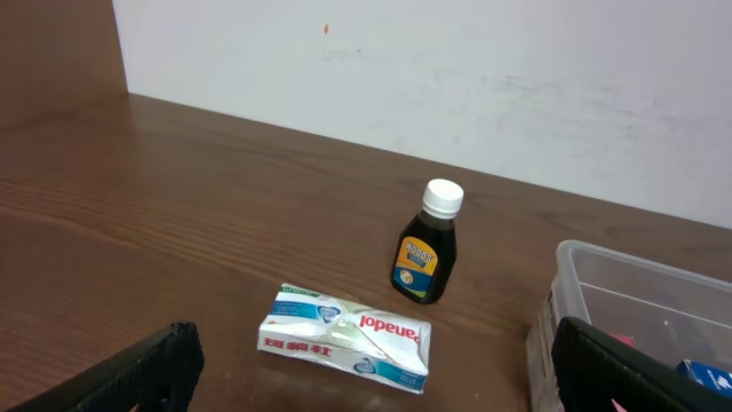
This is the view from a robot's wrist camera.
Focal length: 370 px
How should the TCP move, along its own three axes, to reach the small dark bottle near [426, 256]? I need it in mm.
right by 48 / down by 104 / forward by 193
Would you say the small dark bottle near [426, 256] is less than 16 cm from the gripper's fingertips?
no
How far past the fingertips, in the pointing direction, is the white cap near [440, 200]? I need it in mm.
192
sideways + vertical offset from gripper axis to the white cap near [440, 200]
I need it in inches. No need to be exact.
right by 2 / down by 2
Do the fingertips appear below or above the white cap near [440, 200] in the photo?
below
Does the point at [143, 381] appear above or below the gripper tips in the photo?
below
